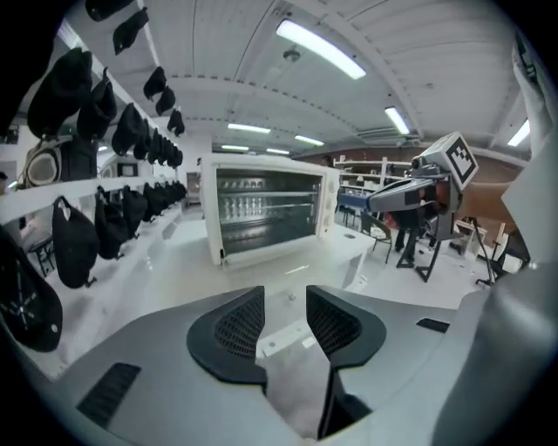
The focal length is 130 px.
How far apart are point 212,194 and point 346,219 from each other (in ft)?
11.896

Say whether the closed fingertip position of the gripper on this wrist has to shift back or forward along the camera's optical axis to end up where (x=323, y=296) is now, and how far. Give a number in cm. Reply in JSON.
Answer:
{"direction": "back", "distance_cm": 3.1}

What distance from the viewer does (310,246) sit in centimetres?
46.4

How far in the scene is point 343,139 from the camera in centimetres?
421.4

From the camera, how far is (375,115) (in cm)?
231.2

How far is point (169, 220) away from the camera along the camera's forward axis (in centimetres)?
108.0

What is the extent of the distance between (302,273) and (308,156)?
19.816 feet

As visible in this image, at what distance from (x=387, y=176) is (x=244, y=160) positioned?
4.492 meters

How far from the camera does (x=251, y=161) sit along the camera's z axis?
0.270 metres

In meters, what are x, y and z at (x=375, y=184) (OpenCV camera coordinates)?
(2.987, -1.228, 3.641)

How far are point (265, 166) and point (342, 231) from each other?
0.517 metres

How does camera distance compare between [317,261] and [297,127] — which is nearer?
[317,261]

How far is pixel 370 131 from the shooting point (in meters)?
3.010

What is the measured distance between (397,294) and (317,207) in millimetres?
1514

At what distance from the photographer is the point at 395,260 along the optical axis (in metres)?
1.682

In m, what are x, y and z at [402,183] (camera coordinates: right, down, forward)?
(0.214, -0.070, 0.182)

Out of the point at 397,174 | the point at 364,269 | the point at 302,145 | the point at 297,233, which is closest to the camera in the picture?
the point at 297,233

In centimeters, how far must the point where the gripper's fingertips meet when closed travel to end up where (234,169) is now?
25.6

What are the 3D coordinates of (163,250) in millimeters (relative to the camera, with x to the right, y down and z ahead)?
(-406, 96, 359)

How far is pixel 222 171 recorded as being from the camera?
0.261 m

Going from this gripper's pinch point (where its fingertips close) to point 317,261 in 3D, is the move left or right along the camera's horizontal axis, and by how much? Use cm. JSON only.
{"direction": "right", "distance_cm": 9.8}

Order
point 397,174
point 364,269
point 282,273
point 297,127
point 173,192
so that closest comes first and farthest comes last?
point 282,273 < point 173,192 < point 364,269 < point 397,174 < point 297,127

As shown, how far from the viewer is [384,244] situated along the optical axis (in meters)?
2.194

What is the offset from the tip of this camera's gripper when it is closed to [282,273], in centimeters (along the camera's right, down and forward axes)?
(-0.8, 7.6, 20.9)

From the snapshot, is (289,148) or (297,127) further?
(289,148)

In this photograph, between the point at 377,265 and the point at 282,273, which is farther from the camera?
the point at 377,265

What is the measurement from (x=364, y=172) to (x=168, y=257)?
516.6 centimetres
